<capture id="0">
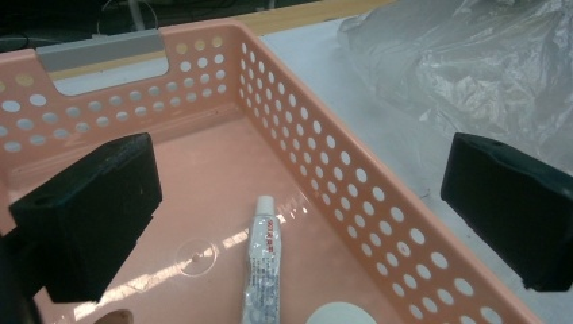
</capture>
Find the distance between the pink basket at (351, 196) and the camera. approximately 18.7 cm
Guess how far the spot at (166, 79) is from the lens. approximately 23.9 cm
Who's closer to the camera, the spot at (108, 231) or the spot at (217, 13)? the spot at (108, 231)
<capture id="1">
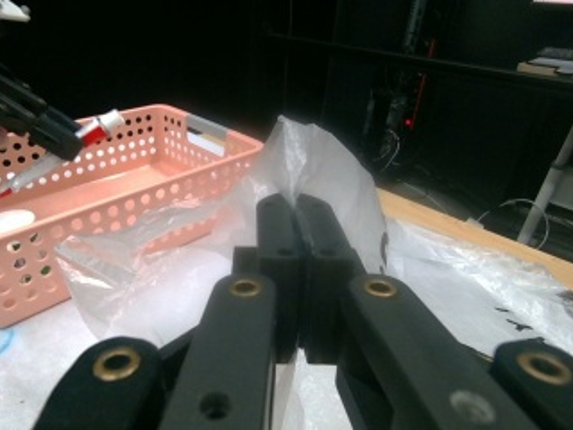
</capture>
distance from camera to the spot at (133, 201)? approximately 31.5 cm
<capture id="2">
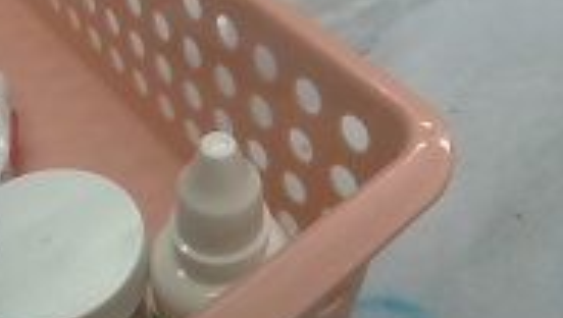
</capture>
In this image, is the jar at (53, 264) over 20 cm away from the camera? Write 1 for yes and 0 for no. 0
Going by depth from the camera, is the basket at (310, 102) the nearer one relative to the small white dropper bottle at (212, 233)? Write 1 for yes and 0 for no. 0
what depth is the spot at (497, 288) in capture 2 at approximately 19.6 cm
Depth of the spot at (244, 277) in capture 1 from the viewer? approximately 7.4 cm
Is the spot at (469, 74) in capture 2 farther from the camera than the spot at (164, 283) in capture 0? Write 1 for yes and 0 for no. 1
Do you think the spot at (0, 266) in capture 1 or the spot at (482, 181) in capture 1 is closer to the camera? the spot at (0, 266) in capture 1
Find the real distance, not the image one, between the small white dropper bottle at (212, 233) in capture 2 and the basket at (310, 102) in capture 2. approximately 4.3 cm
